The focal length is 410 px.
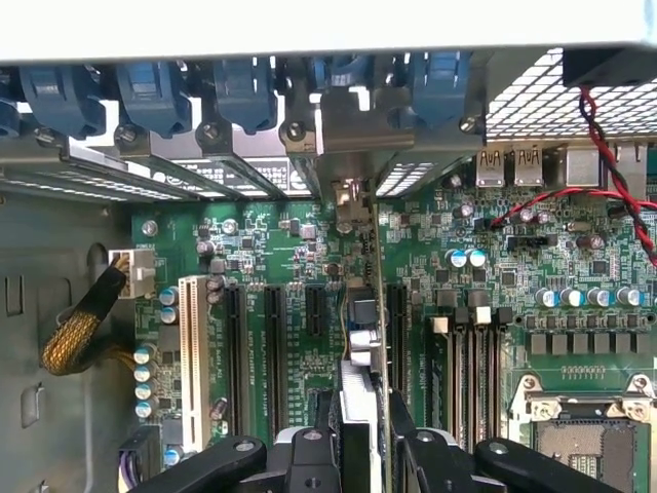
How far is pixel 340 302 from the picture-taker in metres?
0.21

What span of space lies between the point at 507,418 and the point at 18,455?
214mm

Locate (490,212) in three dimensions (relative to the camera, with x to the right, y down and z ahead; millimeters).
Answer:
(83, -20, 205)

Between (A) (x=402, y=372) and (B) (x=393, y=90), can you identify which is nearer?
(B) (x=393, y=90)

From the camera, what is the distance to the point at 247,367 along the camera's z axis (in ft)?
0.69

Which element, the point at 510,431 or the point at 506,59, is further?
the point at 510,431

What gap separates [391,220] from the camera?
0.678 ft

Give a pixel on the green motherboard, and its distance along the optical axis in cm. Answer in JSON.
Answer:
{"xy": [287, 268], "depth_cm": 20.9}

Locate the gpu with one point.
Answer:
[359,349]

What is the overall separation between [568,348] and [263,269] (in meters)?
0.16

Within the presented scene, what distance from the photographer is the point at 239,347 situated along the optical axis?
0.685 ft

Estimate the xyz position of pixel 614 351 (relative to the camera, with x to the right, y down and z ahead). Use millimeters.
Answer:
(143, 50, 199)

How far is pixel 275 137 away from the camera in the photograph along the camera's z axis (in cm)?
9.9

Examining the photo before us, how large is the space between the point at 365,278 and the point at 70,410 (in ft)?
0.48

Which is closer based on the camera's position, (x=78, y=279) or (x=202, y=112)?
(x=202, y=112)

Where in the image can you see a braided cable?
(77, 330)

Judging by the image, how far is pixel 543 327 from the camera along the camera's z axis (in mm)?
205

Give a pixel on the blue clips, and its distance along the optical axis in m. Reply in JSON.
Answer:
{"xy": [338, 73], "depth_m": 0.087}

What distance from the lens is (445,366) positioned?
199mm

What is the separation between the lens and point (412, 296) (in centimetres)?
20.7

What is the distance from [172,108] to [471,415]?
0.20 m
